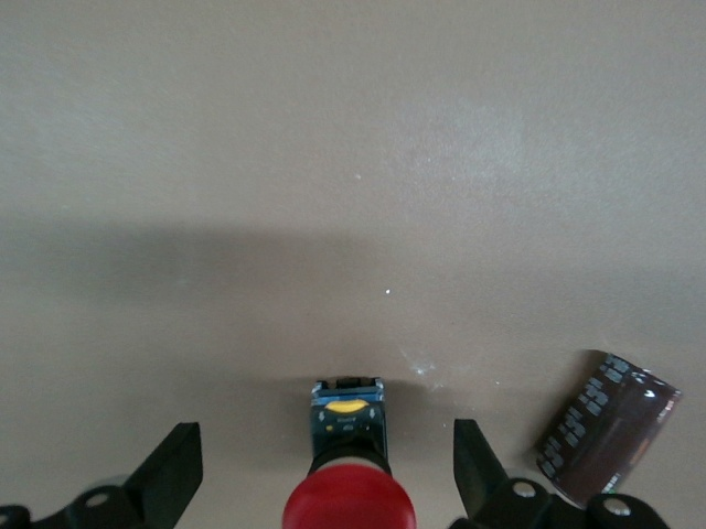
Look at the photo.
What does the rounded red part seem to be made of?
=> It looks like smooth plastic.
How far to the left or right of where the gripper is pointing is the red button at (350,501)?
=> 0.9 cm right.
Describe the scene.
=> A plain greyish-beige surface fills most of the view, with soft shadows and a few small white specks. Near the bottom centre is an object with a rounded red part and a dark blue and black end with a yellow mark, between two black gripper fingers. A dark, shiny item with pale printing lies at the lower right, partly behind one of the fingers.
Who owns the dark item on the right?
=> The photo doesn't show who owns it.
